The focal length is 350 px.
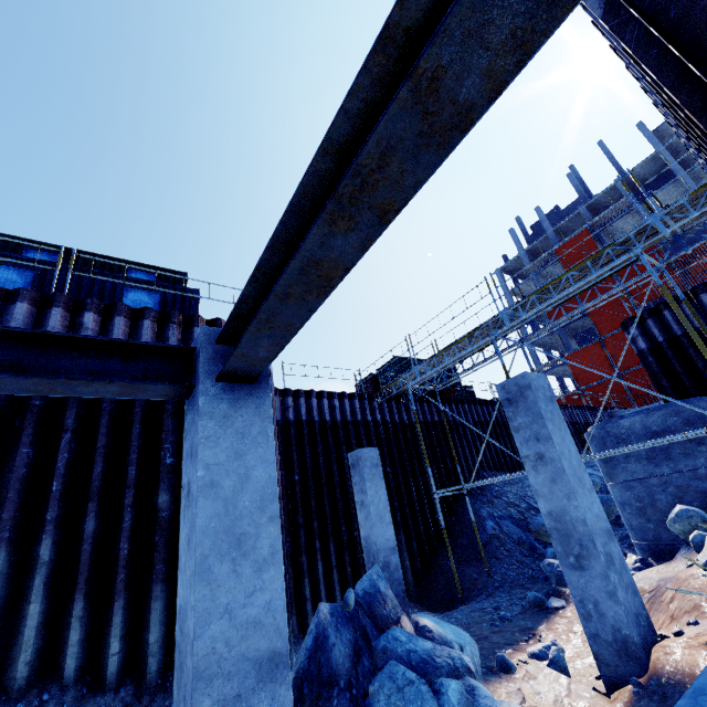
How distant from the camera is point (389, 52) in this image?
137 centimetres

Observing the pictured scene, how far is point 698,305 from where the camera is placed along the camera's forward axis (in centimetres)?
1127

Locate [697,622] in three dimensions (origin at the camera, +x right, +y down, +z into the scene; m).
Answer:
(4.33, 3.39, 4.45)

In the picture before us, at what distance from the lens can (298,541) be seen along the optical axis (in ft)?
36.4

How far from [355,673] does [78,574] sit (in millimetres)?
4283

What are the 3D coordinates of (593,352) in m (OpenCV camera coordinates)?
(25.04, -0.06, 36.84)

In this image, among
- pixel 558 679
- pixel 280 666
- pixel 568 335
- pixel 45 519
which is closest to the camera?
pixel 280 666

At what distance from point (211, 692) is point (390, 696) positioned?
2887 millimetres

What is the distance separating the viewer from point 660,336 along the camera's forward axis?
11891 millimetres

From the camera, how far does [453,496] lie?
1543cm

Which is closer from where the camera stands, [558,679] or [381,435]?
[558,679]

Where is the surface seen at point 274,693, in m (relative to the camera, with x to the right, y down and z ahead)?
(-0.50, 2.15, 2.23)

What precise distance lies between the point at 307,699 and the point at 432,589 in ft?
31.2

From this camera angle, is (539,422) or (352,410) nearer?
(539,422)

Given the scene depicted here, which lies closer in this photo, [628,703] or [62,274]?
[628,703]

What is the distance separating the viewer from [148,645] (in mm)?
5363

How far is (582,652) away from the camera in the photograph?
20.3ft

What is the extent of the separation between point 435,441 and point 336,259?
15562 millimetres

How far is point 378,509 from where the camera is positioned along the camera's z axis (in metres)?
8.89

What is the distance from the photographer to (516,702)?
4.58m

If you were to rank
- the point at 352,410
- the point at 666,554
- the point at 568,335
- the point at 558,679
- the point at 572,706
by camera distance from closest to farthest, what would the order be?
the point at 572,706 → the point at 558,679 → the point at 666,554 → the point at 352,410 → the point at 568,335

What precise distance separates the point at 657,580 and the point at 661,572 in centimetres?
85

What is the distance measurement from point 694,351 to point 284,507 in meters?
13.9
